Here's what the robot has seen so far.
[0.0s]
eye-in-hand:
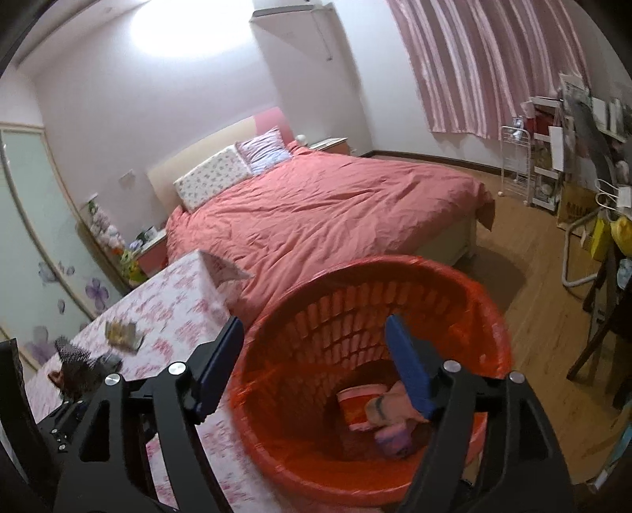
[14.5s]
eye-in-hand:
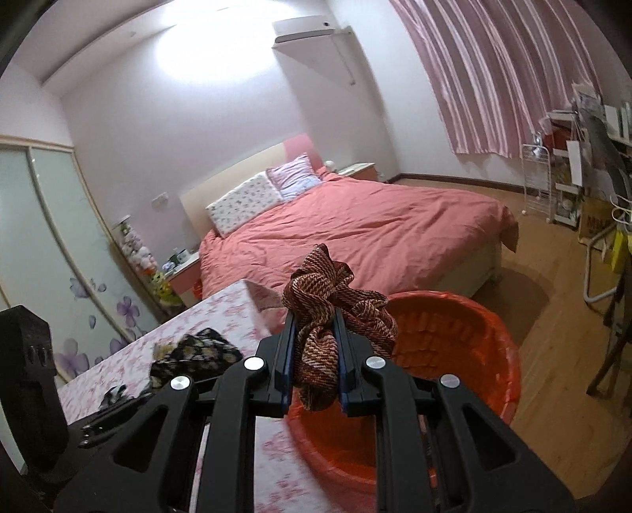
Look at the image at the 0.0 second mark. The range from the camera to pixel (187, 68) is 5 feet.
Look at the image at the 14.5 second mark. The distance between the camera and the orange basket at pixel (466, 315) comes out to 1 foot.
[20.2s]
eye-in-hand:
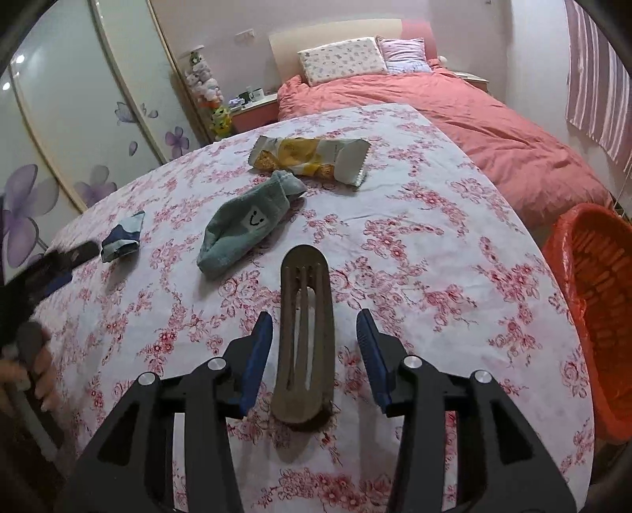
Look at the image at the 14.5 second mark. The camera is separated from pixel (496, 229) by 3 feet.
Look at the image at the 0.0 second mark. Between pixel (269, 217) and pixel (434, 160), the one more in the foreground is pixel (269, 217).
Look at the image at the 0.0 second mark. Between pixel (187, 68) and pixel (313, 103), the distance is 5 feet.
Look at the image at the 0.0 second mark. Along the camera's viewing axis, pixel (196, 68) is 5 feet out.
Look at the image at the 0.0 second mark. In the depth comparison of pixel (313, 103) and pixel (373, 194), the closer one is pixel (373, 194).
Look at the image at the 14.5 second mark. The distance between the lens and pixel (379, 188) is 5 feet.
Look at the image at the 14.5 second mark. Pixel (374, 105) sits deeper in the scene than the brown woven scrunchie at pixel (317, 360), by 8 feet.
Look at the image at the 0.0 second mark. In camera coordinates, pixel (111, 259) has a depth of 6 feet.
